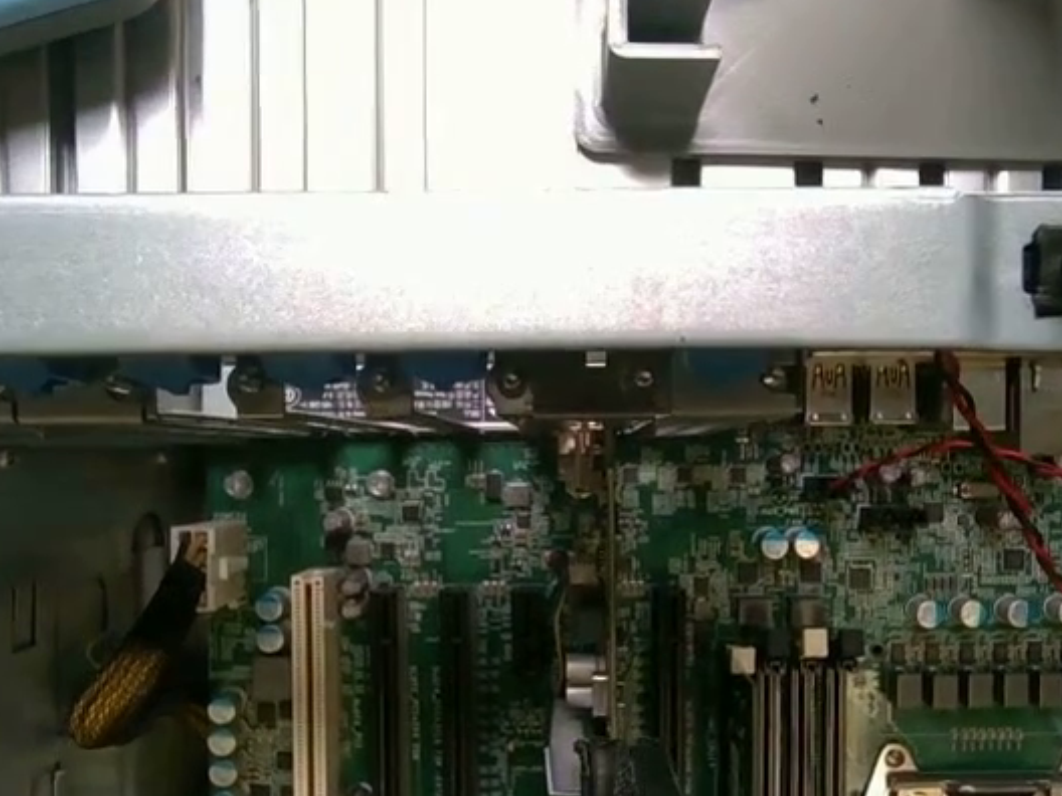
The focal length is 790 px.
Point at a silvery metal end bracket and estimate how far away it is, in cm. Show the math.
Position in the image: (656, 63)
Endpoints: (604, 63), (719, 63)
Size in the image = 719 - 604 = 115 px
Real size ≈ 3.1 cm
Depth = focal length * real size / size in the image = 790 * 3.1 / 115 = 21.3 cm
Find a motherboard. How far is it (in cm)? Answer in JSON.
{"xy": [831, 620], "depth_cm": 23.4}
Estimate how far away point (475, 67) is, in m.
0.248
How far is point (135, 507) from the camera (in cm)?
21.1
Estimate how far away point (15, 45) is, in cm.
23.0
